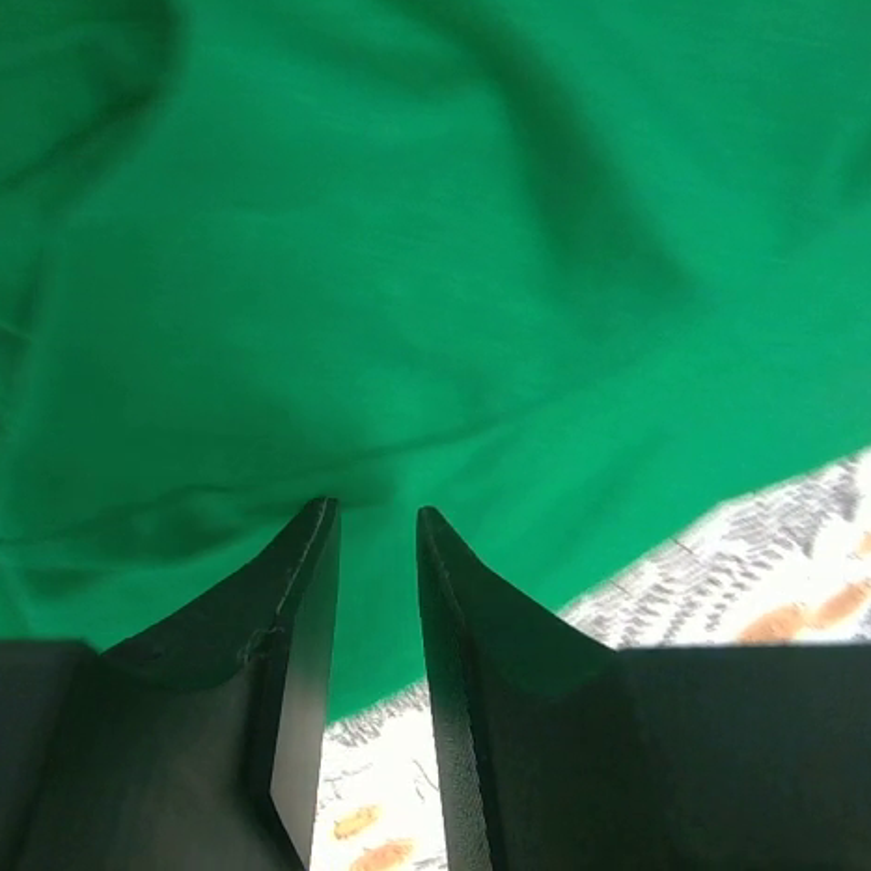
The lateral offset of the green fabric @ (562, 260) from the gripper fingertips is 4 centimetres to the right.
